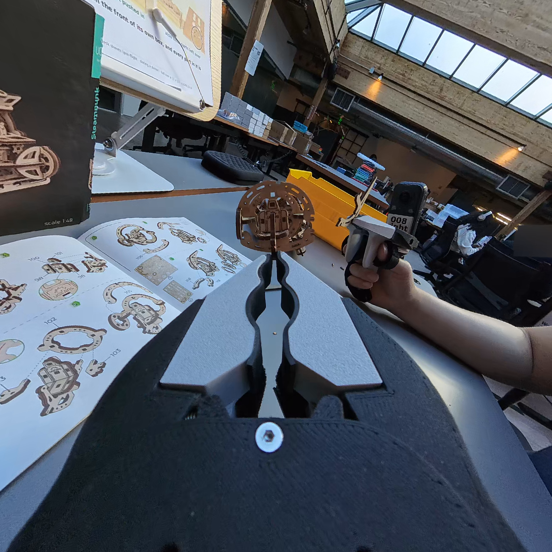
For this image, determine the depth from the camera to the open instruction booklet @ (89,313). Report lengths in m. Around 0.159 metres.
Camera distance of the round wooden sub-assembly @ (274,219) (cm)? Around 14.4 centimetres.
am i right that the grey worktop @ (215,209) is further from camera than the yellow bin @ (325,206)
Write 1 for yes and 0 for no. 0
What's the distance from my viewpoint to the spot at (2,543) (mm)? Around 86 millimetres.
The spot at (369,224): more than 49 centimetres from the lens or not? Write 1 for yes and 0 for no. 0
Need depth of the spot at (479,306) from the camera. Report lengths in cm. Around 208.4 centimetres.
